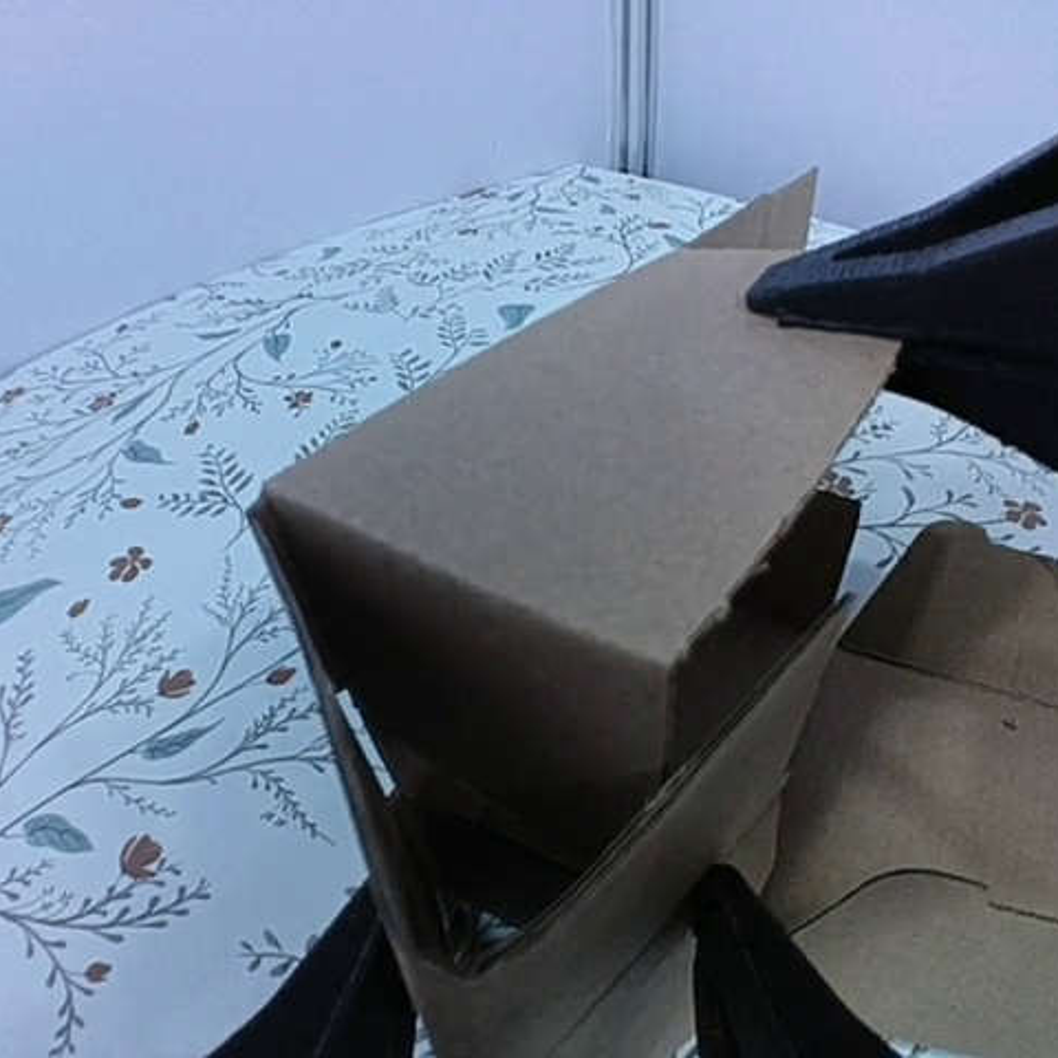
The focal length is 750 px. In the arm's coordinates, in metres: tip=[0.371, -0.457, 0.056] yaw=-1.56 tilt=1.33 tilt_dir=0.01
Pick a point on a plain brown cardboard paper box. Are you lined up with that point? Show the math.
Plain brown cardboard paper box: at (583, 508)
Spot straight below the gripper: (555, 905)
Error right in the image: about 0.003 m
Error up in the image: about 0.019 m
Image right, in the arm's axes = (cos(yaw), sin(yaw)) = (cos(-1.56), sin(-1.56)) = (0.011, -1.000)
Image up, in the arm's axes = (-sin(yaw), cos(yaw)) = (1.000, 0.011)
Move = error right * image right + error up * image up = 0.003 * (0.011, -1.000) + 0.019 * (1.000, 0.011) = (0.019, -0.003) m
Target = tip + move = (0.371, -0.457) + (0.019, -0.003) = (0.390, -0.460) m
Length of the move = sqrt(0.019^2 + (-0.003)^2) = 0.019 m
Lined up (within 0.02 m)? 0.019 < 0.02, so yes
